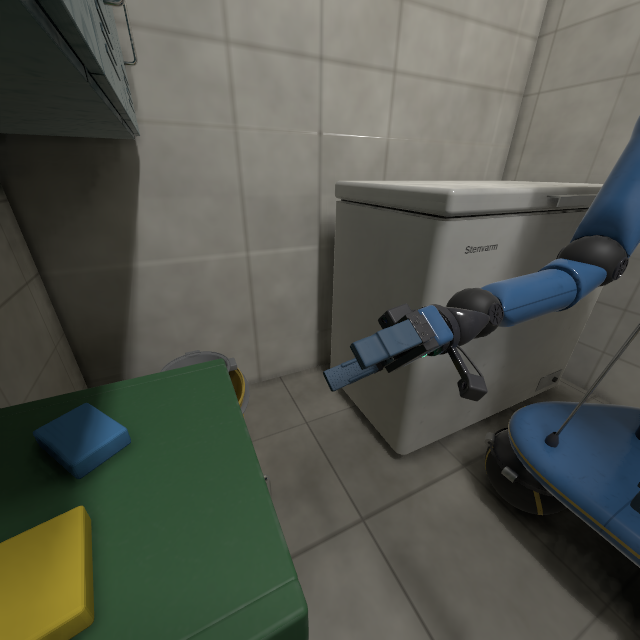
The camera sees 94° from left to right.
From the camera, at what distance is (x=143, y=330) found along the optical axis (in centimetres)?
106.5

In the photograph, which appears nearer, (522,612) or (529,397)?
(522,612)

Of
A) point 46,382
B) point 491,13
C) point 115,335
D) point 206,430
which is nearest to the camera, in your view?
point 206,430

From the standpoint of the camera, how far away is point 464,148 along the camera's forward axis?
134.6cm

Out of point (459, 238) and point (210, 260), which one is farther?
point (210, 260)

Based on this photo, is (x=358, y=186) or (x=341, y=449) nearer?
(x=358, y=186)

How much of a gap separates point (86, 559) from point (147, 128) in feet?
3.27

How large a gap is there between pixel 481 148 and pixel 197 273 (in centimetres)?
138.5

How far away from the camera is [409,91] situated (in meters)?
1.13

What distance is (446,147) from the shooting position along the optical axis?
1303 mm

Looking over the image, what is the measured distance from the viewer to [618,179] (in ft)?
1.69

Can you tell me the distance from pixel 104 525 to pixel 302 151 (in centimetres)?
111.0

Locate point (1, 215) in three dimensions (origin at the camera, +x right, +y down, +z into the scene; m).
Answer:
(-0.790, -0.259, 0.740)

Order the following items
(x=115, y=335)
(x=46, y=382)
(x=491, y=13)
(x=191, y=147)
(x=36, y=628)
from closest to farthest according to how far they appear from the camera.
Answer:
(x=36, y=628)
(x=46, y=382)
(x=191, y=147)
(x=115, y=335)
(x=491, y=13)

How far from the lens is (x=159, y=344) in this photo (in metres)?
1.11

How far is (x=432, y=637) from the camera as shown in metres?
0.63

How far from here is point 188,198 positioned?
3.150ft

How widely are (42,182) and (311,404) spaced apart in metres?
1.11

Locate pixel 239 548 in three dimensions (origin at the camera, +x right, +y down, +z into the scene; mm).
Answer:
(-78, 222, 290)

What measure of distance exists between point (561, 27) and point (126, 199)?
5.847 ft

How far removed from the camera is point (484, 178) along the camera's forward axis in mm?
1471

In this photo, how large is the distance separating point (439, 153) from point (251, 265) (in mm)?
952

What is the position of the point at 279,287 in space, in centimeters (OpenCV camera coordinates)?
(-16.7, -13.4, 122.9)
